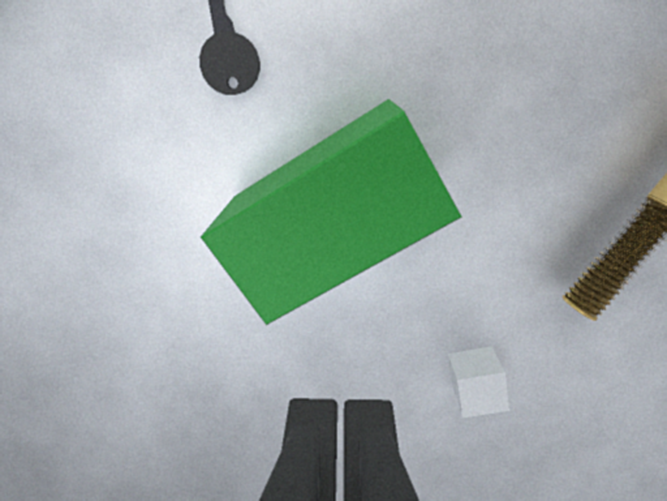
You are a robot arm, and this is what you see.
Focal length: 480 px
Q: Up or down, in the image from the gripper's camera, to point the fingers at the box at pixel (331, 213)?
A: up
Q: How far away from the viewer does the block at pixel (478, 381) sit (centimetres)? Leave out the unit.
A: 20.3
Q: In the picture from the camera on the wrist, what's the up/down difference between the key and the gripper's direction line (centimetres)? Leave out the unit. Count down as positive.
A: -5.7
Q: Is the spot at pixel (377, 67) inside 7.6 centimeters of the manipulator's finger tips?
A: no
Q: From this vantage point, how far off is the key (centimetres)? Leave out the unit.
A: 17.5
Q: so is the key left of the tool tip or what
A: yes
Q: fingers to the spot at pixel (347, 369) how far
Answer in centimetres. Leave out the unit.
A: 14.9
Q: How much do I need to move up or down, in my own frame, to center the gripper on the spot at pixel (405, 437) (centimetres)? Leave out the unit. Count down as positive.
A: 11.9
